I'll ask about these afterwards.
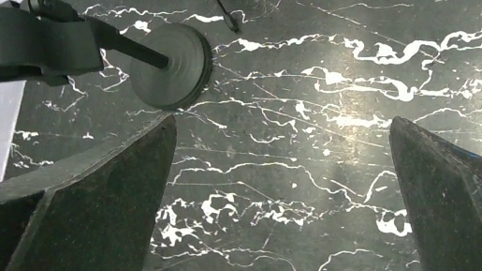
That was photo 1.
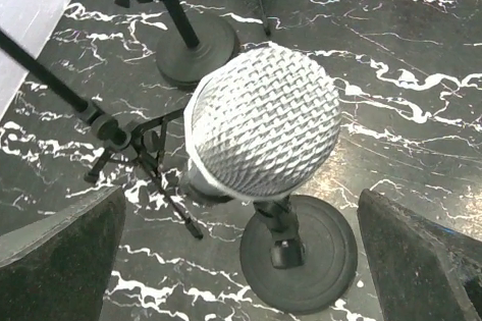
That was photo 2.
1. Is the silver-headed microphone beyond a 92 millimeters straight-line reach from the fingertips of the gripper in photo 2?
nope
